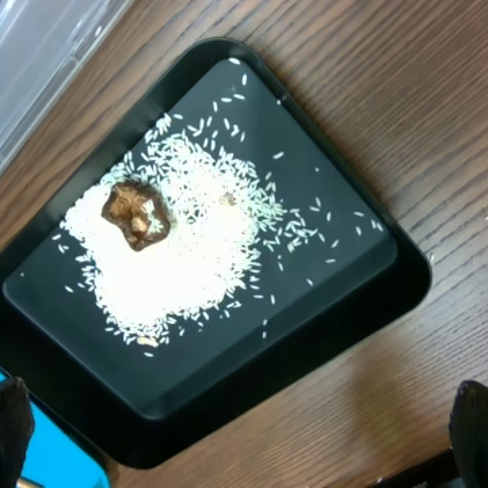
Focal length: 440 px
(1) What two moves in the plane normal to the approach direction would put the TCP in line with the black tray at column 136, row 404?
Solution: Left 0.085 meters, down 0.200 meters.
(2) how far till the fingertips are even with the black tray
Solution: 0.200 meters.
